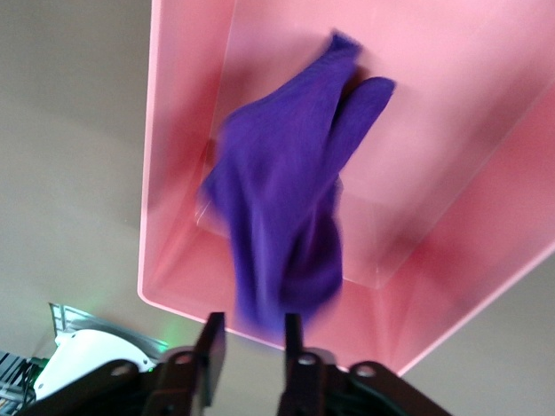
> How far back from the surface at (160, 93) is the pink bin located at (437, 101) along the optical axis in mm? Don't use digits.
Sixty-two millimetres
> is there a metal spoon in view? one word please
no
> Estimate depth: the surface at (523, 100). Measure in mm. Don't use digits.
Two hundred thirty-eight millimetres
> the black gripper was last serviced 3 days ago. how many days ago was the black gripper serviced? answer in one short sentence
it was serviced 3 days ago.
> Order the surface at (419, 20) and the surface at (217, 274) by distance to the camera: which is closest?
The surface at (419, 20)
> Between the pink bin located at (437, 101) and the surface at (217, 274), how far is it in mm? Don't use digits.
Two hundred forty-seven millimetres
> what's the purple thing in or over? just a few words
the pink bin
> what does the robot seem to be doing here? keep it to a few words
moving a cloth into or out of a bin
